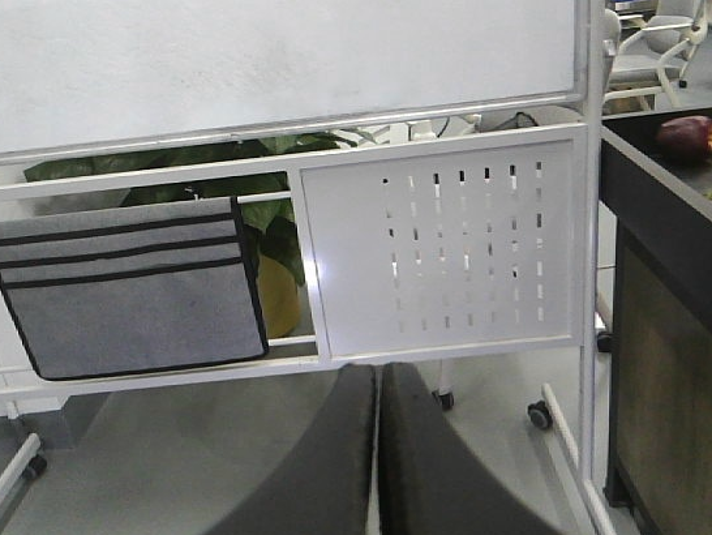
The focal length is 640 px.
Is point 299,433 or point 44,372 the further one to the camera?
point 299,433

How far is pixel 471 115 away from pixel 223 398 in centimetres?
111.8

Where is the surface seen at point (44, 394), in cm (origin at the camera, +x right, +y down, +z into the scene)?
(-53.8, 22.0, 115.1)

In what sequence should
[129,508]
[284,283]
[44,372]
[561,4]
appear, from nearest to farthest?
[561,4] < [44,372] < [129,508] < [284,283]

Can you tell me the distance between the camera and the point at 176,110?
0.939 meters

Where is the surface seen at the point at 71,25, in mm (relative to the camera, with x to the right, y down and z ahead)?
(-389, -332, 894)

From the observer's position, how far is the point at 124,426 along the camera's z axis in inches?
67.67

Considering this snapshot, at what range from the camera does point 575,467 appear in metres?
1.289

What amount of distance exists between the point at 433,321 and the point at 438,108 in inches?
14.10

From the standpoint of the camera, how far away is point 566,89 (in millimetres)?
917

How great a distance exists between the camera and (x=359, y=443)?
3.46 inches

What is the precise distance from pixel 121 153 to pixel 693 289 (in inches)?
33.55

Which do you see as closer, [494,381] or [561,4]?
[561,4]

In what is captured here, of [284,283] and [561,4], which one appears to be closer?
[561,4]

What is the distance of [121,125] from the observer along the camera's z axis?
95.0 centimetres

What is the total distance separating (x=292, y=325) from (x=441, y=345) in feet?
2.844

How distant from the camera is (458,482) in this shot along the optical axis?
7.9 centimetres

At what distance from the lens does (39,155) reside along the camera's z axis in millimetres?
972

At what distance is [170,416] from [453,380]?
747 mm

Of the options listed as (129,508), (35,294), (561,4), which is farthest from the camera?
(129,508)

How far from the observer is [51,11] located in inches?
34.89

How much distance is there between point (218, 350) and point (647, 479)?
736 millimetres

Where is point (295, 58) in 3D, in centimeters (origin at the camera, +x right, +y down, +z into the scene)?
(-8.6, -29.5, 90.5)
